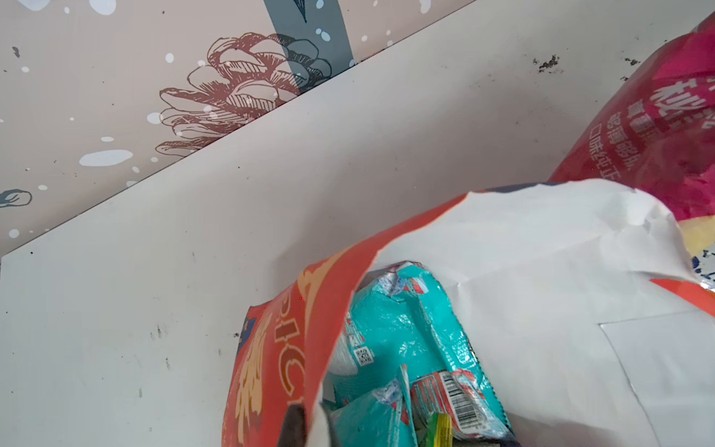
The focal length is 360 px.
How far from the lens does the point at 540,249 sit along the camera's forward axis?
0.614ft

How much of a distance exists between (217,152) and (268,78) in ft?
0.39

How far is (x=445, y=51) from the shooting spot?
49.5 cm

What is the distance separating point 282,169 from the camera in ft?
1.52

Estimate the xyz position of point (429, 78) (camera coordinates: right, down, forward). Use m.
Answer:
(0.088, -0.174, 0.482)

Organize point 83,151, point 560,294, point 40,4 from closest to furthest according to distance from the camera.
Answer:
point 560,294, point 40,4, point 83,151

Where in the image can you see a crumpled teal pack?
[401, 340]

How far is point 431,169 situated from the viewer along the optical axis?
0.43 meters

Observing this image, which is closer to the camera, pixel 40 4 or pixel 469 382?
pixel 469 382

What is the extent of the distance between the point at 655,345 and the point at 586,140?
0.11 metres

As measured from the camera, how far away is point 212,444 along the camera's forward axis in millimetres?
349

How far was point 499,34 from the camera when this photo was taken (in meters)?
0.49

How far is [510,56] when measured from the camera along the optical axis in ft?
1.56

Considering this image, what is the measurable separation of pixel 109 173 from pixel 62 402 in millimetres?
277

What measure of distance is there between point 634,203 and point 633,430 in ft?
0.35

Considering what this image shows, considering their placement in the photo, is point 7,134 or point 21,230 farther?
point 21,230

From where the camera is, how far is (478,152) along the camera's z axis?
1.412 feet

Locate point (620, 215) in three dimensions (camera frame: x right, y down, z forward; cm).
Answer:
(10.5, -0.4, 16.7)
